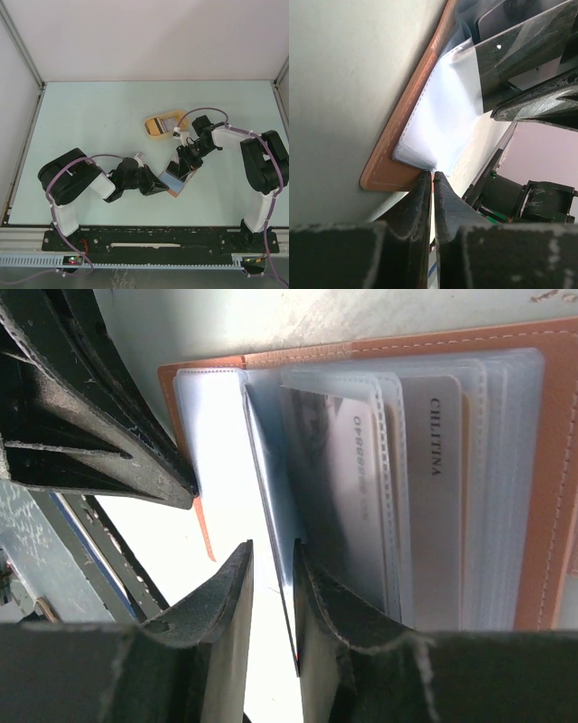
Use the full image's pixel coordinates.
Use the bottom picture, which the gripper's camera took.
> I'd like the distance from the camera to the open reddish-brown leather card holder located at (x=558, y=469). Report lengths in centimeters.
approx. 9.4 cm
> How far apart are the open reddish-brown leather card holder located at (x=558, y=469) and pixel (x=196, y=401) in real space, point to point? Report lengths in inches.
approx. 5.0 in
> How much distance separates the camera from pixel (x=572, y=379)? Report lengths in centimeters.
approx. 8.6 cm
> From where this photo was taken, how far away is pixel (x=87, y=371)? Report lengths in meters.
approx. 0.147 m
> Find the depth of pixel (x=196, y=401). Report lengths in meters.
approx. 0.162 m
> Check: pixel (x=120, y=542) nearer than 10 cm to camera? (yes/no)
no
